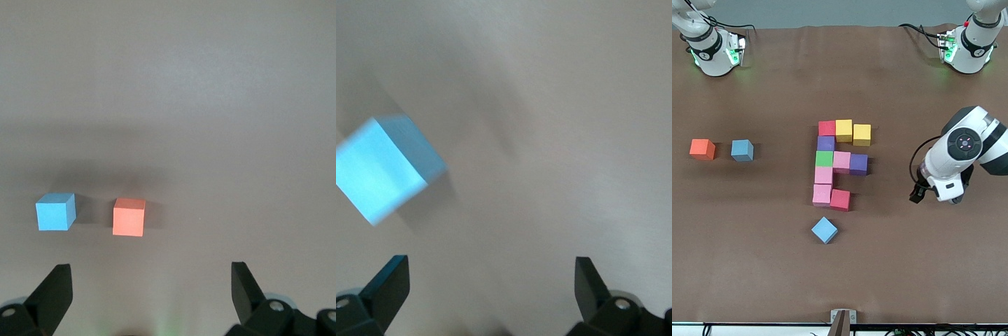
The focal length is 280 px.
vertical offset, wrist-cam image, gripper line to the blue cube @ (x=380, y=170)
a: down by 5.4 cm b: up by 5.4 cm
b
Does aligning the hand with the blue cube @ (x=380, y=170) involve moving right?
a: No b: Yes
a
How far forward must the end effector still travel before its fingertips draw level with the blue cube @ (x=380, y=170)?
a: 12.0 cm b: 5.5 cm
b
